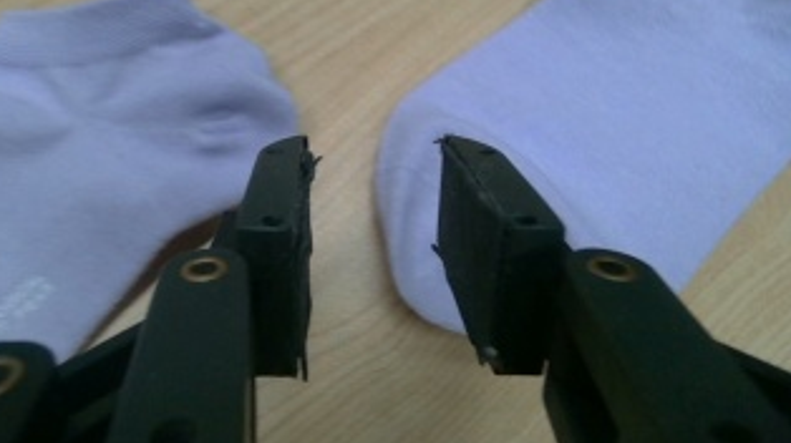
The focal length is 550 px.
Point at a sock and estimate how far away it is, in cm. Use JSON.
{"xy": [663, 81], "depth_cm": 16.3}
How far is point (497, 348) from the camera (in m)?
0.077
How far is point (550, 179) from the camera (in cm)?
14.7
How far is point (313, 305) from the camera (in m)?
0.132
